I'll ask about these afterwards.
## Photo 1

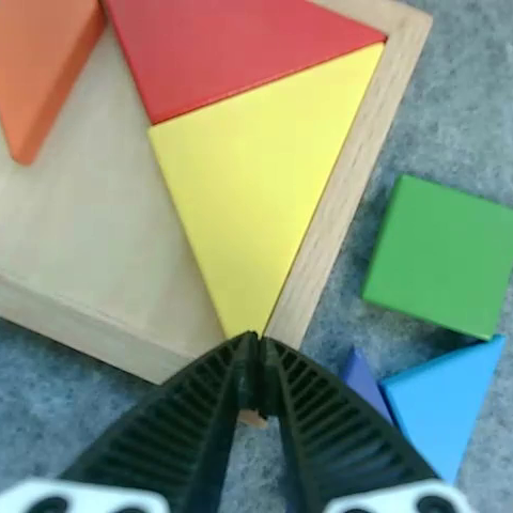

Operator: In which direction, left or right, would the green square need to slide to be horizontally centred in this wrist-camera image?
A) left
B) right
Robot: A) left
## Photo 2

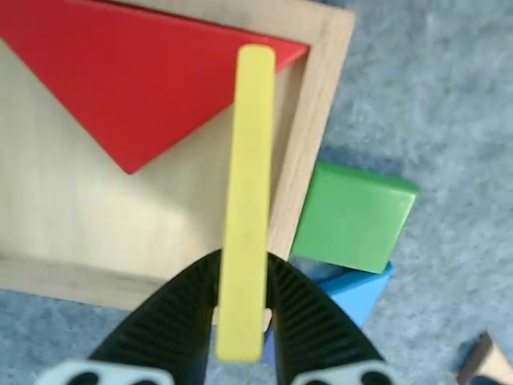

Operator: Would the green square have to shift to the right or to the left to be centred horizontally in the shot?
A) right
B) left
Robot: B) left
